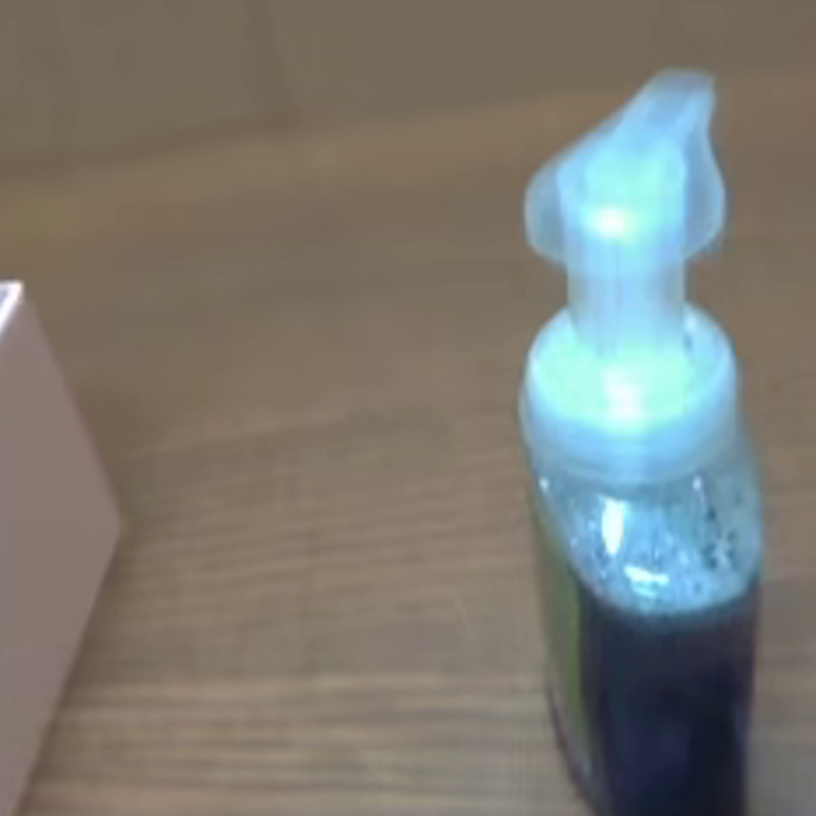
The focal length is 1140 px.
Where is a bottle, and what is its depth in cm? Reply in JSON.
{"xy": [635, 443], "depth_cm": 21.4}
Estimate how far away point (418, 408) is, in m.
0.426
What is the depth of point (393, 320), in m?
0.475
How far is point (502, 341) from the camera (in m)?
0.450
